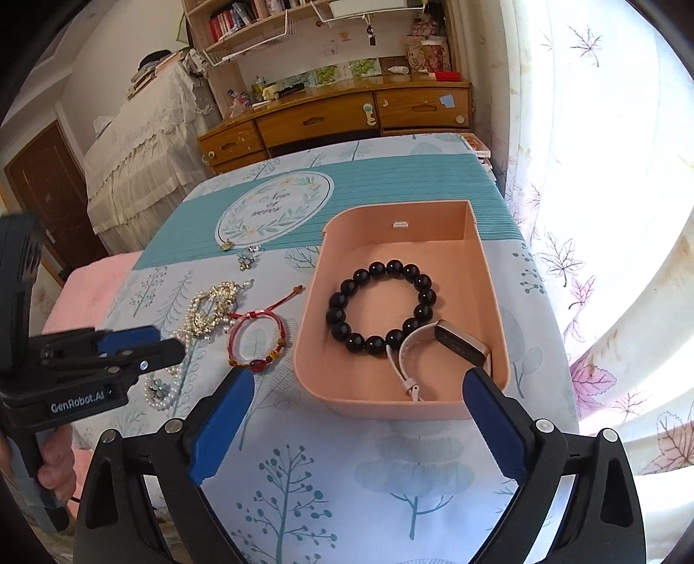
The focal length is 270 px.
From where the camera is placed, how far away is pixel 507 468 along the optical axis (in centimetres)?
6.3

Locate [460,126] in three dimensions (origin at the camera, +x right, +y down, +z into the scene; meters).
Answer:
(0.370, -0.626, 0.764)

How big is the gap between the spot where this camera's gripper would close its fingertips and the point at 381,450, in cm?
7.1

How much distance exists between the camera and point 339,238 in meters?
0.24

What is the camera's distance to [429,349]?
7.43 inches

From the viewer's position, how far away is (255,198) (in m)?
0.42

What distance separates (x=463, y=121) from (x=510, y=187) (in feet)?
1.20

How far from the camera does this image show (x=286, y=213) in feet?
1.17

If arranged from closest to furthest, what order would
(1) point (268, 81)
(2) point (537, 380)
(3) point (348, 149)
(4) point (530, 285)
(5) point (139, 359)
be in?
(5) point (139, 359) → (2) point (537, 380) → (4) point (530, 285) → (3) point (348, 149) → (1) point (268, 81)

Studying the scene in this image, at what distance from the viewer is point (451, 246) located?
250 millimetres

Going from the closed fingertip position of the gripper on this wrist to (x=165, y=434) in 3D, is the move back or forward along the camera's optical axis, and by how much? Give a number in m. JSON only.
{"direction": "back", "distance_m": 0.071}

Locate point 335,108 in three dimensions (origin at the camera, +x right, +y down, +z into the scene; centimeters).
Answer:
(-8.3, -70.3, 79.6)

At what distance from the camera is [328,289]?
0.718 ft

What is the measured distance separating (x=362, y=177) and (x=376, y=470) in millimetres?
378

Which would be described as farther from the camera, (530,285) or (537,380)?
(530,285)

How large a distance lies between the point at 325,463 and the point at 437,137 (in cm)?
55.4

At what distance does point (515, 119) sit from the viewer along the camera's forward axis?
461 millimetres

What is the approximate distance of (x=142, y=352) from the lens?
5.06 inches

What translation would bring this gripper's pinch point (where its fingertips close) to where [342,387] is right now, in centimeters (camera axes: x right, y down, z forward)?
(-1.3, 2.7, 5.4)

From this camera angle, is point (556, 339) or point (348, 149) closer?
point (556, 339)

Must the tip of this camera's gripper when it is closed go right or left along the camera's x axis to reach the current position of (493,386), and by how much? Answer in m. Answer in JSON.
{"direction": "right", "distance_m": 0.050}

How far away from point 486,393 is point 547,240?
0.43 m

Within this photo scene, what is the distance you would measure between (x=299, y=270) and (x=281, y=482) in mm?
204

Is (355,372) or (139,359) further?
(355,372)

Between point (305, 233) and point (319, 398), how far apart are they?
0.23 metres

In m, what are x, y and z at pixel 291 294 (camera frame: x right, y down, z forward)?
(-0.065, -0.004, 0.255)

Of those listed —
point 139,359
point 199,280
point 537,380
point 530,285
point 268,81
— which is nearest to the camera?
point 139,359
